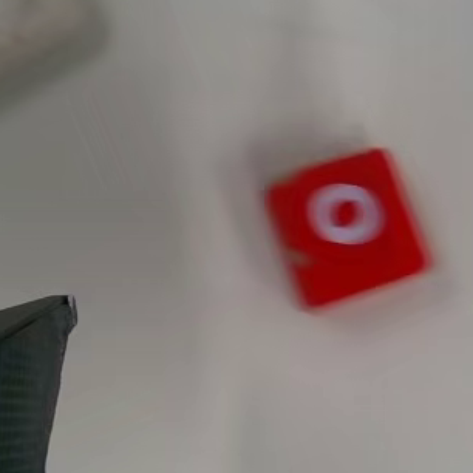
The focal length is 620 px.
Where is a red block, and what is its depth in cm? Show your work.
Position in the image: (342, 217)
Opposite edges: (325, 163), (368, 289)
Size in the image = √((368 − 325)² + (289 − 163)²) = 133 px
Physical size ≈ 3.4 cm
Distance = focal length × physical size / size in the image = 620 × 3.4 / 133 = 15.8 cm
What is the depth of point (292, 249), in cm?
15.2
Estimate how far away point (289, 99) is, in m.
0.167
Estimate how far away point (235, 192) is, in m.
0.161
